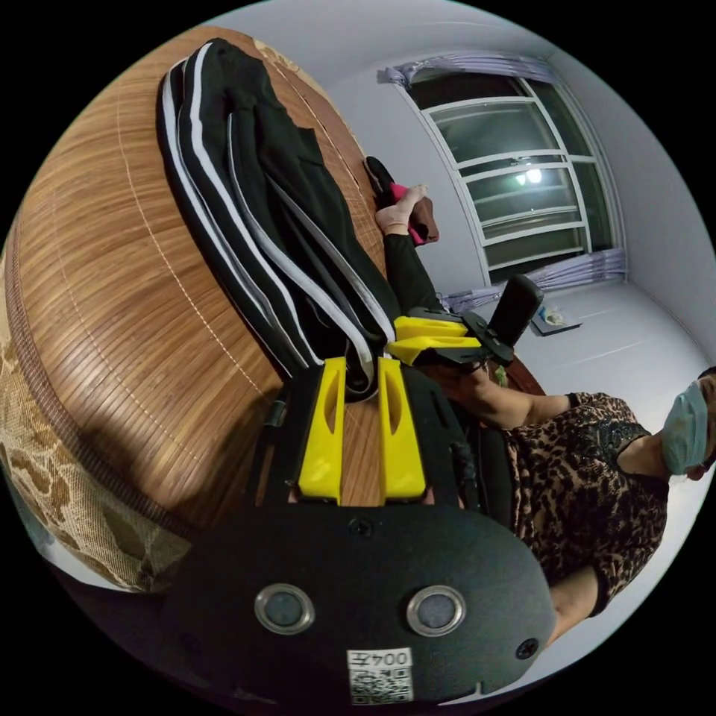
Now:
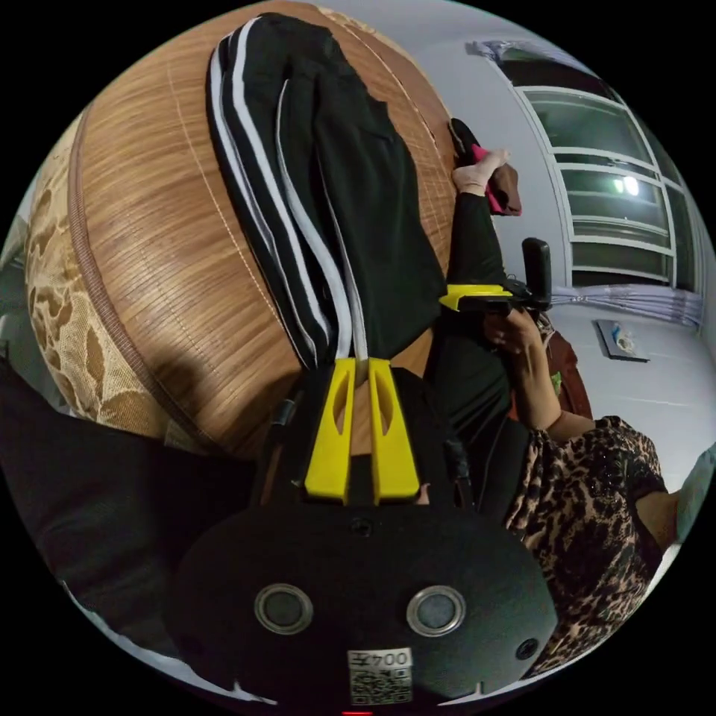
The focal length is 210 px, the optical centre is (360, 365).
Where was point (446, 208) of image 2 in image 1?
[379, 255]
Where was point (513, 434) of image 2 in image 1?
[491, 441]
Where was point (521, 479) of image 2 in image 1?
[512, 476]
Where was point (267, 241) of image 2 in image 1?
moved
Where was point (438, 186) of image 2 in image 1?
[370, 235]
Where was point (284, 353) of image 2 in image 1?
hidden
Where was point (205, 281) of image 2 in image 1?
[216, 413]
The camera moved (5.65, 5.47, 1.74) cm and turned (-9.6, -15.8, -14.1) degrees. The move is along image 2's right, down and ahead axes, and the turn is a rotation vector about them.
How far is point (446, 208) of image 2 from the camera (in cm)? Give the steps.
In image 1: (379, 255)
Lens distortion: too large to triangulate
Estimated depth ≈ 45.8 cm
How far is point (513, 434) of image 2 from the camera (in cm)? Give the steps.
In image 1: (491, 441)
Lens distortion: too large to triangulate
Estimated depth ≈ 28.6 cm
